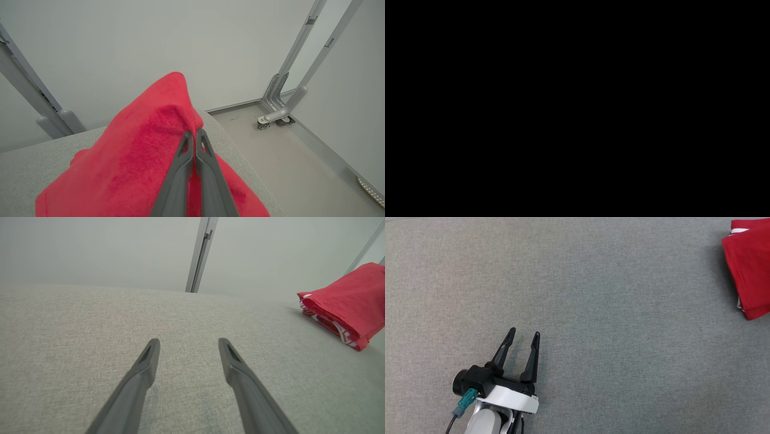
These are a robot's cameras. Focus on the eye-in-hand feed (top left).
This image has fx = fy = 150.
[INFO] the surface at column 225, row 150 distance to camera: 28.9 centimetres
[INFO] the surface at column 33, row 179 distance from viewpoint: 21.4 centimetres
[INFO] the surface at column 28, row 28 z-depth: 27.5 centimetres
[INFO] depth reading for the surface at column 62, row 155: 24.7 centimetres
